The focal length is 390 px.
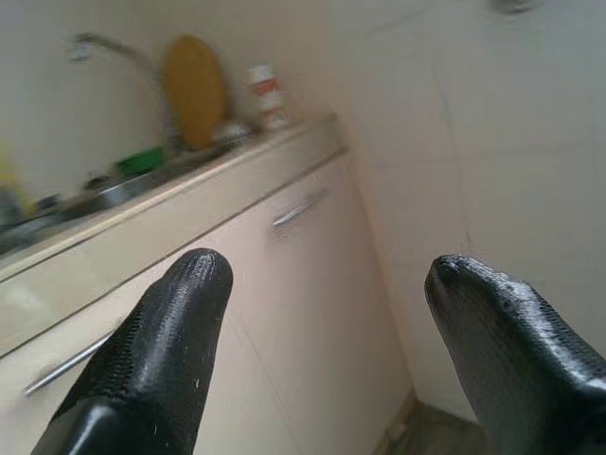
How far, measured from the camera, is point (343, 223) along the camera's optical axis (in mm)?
827

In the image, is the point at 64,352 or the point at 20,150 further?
the point at 20,150

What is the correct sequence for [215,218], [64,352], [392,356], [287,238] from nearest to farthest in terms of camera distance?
[64,352] → [215,218] → [287,238] → [392,356]

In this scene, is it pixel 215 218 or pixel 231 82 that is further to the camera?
pixel 231 82

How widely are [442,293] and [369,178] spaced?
0.78 m

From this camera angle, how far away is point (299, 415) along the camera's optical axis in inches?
29.61

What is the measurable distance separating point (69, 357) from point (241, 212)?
1.000 feet

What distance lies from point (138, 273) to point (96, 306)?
0.205 feet

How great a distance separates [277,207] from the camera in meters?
0.69

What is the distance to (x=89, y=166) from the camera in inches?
39.19

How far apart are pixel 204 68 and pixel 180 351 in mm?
1036

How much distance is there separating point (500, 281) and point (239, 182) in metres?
0.56

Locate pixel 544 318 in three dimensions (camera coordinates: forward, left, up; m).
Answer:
(0.066, -0.041, -0.016)

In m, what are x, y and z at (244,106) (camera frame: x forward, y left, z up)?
(0.976, 0.154, 0.304)

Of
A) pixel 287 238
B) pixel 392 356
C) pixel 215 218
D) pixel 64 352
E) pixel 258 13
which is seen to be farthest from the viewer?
pixel 392 356

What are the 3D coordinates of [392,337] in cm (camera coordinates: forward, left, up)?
(97.5, -22.0, -28.2)

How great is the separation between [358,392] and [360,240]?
35.1 centimetres

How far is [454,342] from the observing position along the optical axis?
89 millimetres

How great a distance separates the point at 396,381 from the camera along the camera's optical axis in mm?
1000

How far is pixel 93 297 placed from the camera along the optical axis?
46.3 centimetres

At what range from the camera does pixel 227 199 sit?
603mm

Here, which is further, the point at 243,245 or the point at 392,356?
the point at 392,356

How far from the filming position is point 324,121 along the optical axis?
2.569 ft
